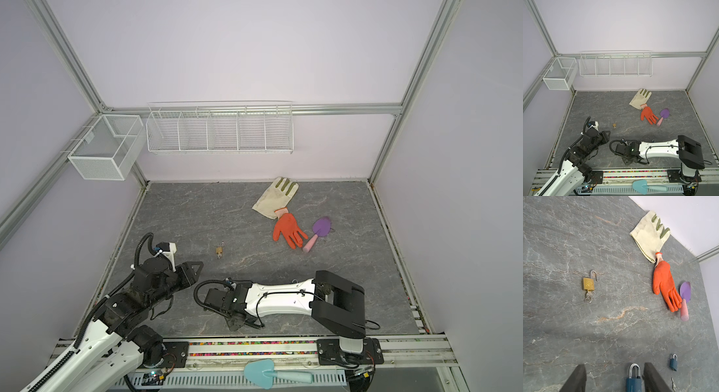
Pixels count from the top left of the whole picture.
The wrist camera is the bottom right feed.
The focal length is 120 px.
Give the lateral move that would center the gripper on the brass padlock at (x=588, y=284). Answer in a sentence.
Compared with the fingertips, the brass padlock at (x=588, y=284) sits off to the side by 48 mm left.
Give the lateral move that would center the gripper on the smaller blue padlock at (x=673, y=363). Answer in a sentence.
Compared with the fingertips, the smaller blue padlock at (x=673, y=363) sits off to the side by 181 mm right.
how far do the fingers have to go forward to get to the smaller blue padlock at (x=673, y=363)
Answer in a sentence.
The approach-axis offset between the TCP and the smaller blue padlock at (x=673, y=363) is 184 mm.
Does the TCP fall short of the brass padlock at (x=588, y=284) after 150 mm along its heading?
Yes
